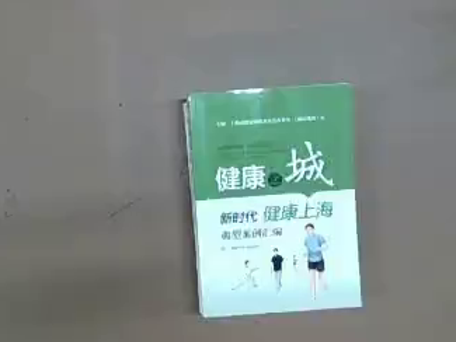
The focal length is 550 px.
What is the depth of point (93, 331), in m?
0.615
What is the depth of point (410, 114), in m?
0.625
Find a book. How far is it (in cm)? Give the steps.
Location: (272, 149)
Endpoints: (267, 89), (283, 311)
Size in pixels = sqrt((283 - 267)^2 + (311 - 89)^2) = 223 px
True size: about 23.6 cm
Distance = focal length * true size / size in pixels = 550 * 23.6 / 223 = 58.2 cm
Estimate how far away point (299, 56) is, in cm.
61.4
